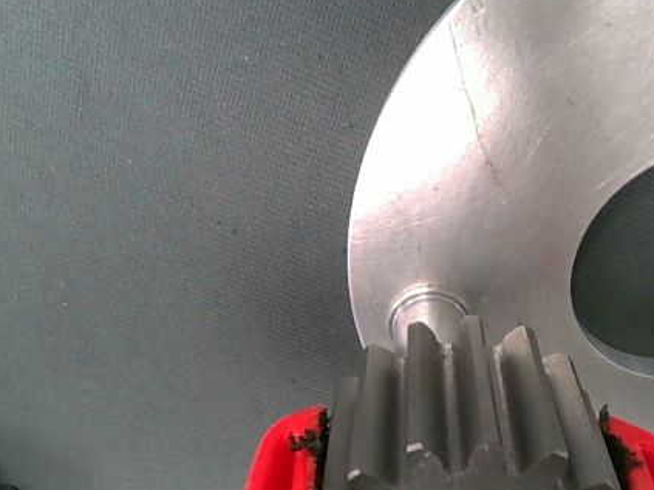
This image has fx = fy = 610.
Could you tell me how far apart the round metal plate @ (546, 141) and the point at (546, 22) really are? about 19 millimetres
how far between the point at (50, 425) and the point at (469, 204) about 119 millimetres
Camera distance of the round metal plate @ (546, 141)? about 103 millimetres
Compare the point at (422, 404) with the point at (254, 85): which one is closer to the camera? the point at (422, 404)
